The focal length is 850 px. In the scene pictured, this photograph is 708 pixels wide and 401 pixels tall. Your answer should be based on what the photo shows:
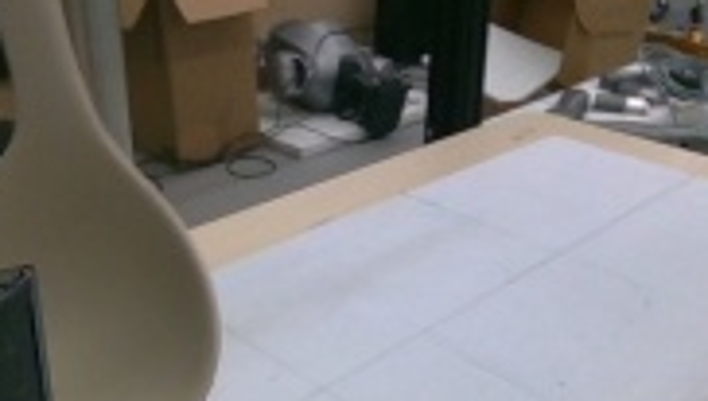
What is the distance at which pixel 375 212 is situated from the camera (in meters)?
0.587

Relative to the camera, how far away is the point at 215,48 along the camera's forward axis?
2389 millimetres

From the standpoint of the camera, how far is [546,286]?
1.618 feet

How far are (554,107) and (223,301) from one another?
195.6 cm

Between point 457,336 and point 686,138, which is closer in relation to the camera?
point 457,336

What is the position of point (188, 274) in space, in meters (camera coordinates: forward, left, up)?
(0.206, 0.040, -0.018)

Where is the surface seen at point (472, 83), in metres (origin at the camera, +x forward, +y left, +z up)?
(1.639, -0.229, 0.222)

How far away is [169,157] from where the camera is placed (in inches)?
97.64

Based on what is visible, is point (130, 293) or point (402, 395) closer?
point (130, 293)

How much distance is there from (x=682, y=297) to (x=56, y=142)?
1.294 feet

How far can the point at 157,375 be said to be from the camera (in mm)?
210

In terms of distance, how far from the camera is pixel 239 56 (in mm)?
2451

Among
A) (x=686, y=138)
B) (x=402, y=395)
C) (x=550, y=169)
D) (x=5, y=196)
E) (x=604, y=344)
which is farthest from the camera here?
(x=686, y=138)

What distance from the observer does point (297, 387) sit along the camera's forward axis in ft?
1.298

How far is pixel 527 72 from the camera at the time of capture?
276.1 cm

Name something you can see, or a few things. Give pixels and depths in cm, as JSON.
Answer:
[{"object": "spoon", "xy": [87, 258], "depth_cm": 20.2}]

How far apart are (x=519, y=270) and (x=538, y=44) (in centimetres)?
255.8

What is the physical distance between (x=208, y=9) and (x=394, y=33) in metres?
1.341
